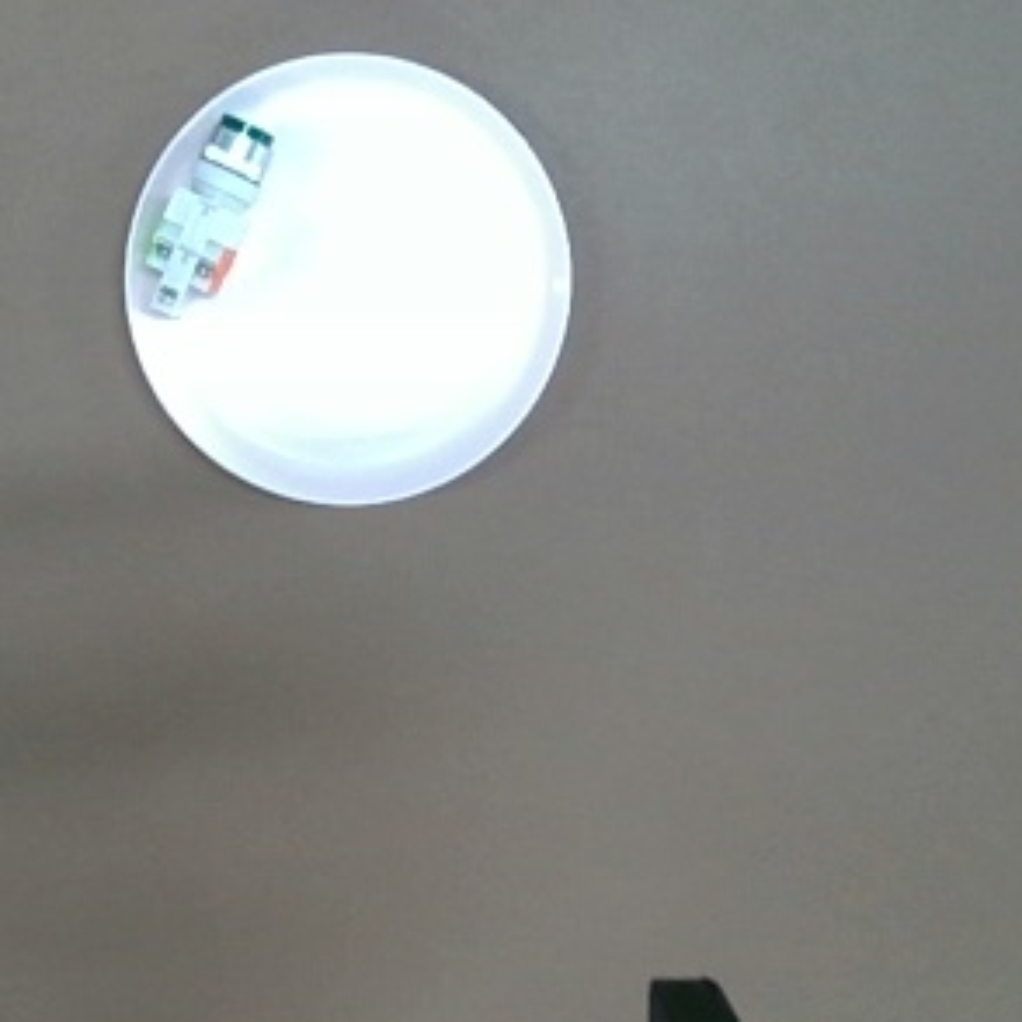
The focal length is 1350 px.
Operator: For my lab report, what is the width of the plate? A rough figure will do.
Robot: Looks like 7 inches.
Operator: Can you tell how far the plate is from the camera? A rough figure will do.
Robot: Depth: 23 inches.
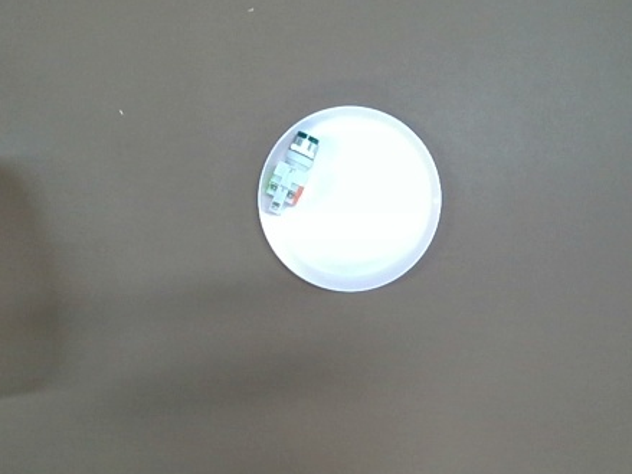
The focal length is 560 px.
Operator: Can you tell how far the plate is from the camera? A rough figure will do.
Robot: Depth: 23 inches.
